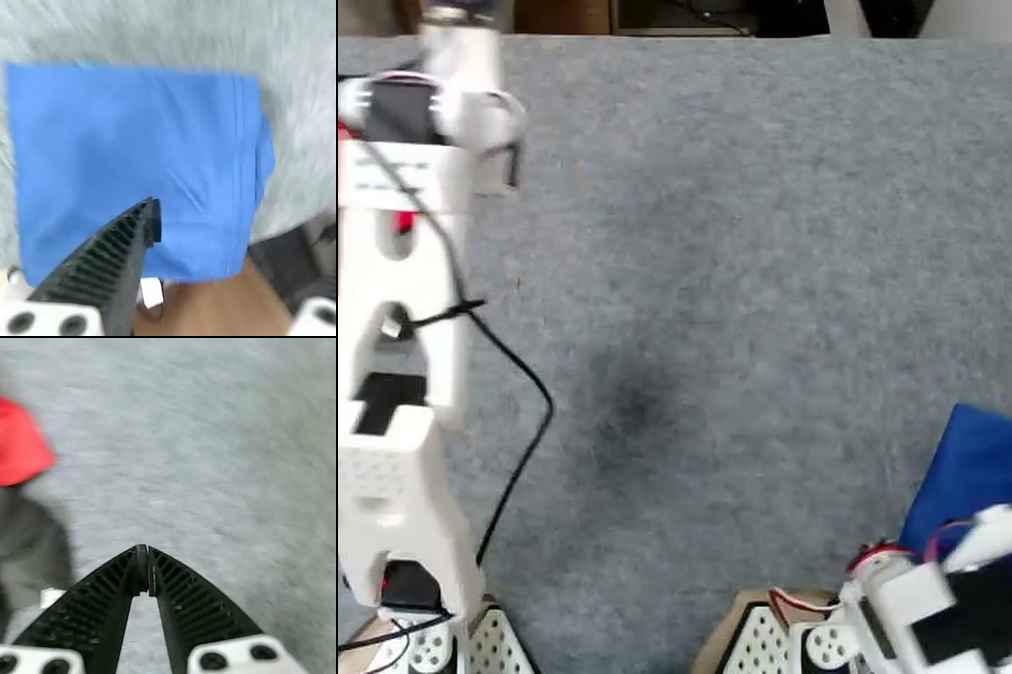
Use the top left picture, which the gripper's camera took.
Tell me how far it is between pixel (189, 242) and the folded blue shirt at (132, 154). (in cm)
~8.8 centimeters.
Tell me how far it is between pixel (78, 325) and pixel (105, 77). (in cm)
~18.6 centimeters.
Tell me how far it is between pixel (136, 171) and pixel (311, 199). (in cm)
~15.6 centimeters.
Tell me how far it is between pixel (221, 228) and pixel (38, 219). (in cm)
~14.5 centimeters.
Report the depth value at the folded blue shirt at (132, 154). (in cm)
~24.8 centimeters.
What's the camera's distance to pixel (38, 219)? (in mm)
~250 millimeters.
